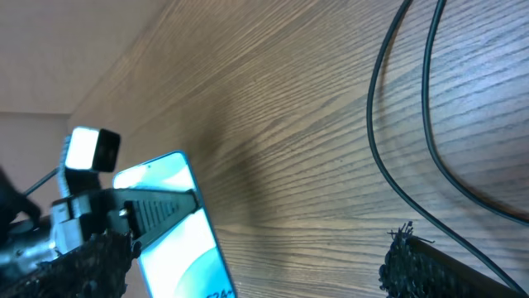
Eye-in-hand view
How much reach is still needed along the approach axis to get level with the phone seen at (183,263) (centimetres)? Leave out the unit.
11.2
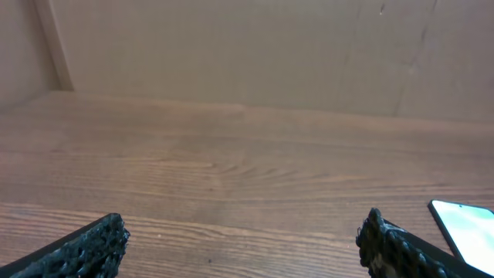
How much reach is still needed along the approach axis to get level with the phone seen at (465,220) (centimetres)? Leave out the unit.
16.6
